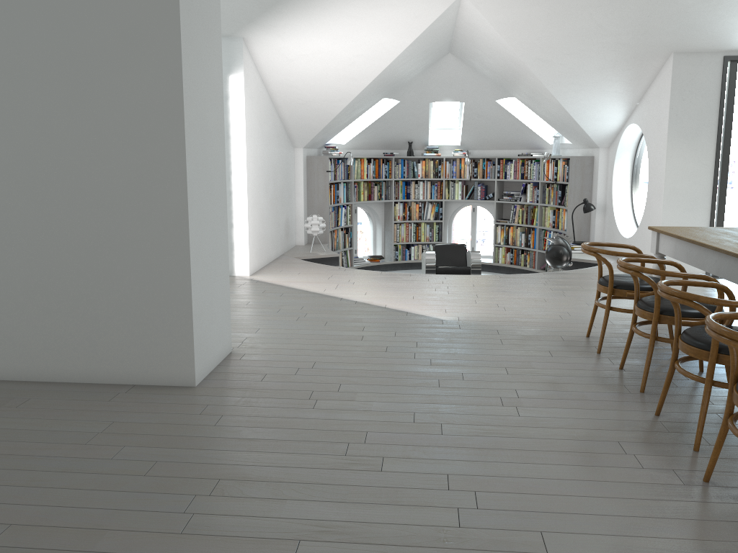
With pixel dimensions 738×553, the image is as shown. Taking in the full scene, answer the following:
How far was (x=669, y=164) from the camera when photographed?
7011 millimetres

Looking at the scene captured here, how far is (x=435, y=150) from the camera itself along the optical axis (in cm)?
1144

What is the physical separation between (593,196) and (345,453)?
767 cm

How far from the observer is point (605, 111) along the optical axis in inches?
321

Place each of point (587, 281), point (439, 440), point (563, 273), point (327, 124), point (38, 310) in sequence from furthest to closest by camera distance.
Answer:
point (327, 124)
point (563, 273)
point (587, 281)
point (38, 310)
point (439, 440)

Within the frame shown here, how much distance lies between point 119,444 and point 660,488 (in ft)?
7.82

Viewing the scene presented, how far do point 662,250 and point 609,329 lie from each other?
0.73m

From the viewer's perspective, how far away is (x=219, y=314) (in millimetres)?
4157

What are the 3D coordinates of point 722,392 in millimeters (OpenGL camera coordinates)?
(2031, -775, -3671)

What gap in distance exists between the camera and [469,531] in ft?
7.54

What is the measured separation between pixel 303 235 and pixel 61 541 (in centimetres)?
768

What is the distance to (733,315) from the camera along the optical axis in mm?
2554

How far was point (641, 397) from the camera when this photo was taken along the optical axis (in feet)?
11.8

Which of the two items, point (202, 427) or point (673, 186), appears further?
point (673, 186)

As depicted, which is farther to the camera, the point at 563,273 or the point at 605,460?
the point at 563,273

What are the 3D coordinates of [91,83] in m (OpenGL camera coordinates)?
(-1.53, 0.96, -3.53)

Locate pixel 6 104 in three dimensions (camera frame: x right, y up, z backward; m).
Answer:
(-2.03, 0.86, -3.59)

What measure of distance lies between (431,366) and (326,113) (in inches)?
205

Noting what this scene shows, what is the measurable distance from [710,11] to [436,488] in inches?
226

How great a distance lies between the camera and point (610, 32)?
21.4ft

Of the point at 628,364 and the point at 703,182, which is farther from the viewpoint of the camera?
the point at 703,182

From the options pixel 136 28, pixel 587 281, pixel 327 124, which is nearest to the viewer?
pixel 136 28

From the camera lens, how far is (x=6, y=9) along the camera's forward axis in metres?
3.50
